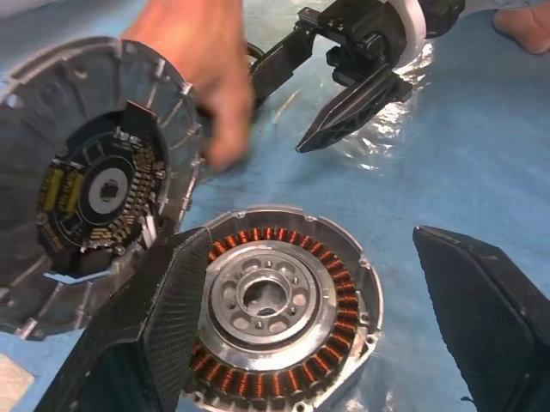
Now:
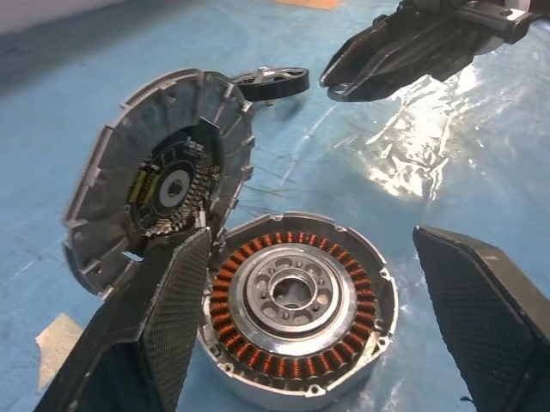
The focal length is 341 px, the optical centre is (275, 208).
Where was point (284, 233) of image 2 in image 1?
[249, 230]
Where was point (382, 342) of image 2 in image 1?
[370, 341]
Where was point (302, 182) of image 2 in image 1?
[266, 176]
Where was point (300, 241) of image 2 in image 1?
[268, 238]
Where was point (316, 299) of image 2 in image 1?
[292, 301]
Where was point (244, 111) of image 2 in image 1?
[184, 93]
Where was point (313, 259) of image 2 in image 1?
[284, 256]
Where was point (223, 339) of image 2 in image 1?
[190, 361]
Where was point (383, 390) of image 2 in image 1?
[377, 395]
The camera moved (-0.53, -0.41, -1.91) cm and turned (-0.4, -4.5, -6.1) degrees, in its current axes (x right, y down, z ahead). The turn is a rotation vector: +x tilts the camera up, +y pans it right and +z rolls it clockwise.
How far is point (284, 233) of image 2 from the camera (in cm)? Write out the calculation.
Same point in image 1: (249, 230)
Lens distortion: small
With the camera's turn undone = (249, 230) rotated by (0.4, 4.5, 6.1) degrees = (274, 226)
Parallax in x = 274 - 284 = -10 px
Pixels from centre = 274 - 275 = -1 px
Depth = (focal length * move right - pixels from centre * move ahead) / parallax = (341 * (-0.53) - (-1) * (-1.91)) / (-10) = (-180.73 - 1.91) / (-10) = -182.64 / (-10) = 18.3 cm
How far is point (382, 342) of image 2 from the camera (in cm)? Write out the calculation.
Same point in image 1: (370, 341)
Lens distortion: small
With the camera's turn undone = (370, 341) rotated by (0.4, 4.5, 6.1) degrees = (384, 352)
Parallax in y = 352 - 342 = 10 px
Pixels from centre = 352 - 208 = 144 px
Depth = (focal length * move down - pixels from centre * move ahead) / parallax = (341 * (-0.41) - 144 * (-1.91)) / 10 = (-139.81 - (-275.04)) / 10 = 135.23 / 10 = 13.5 cm
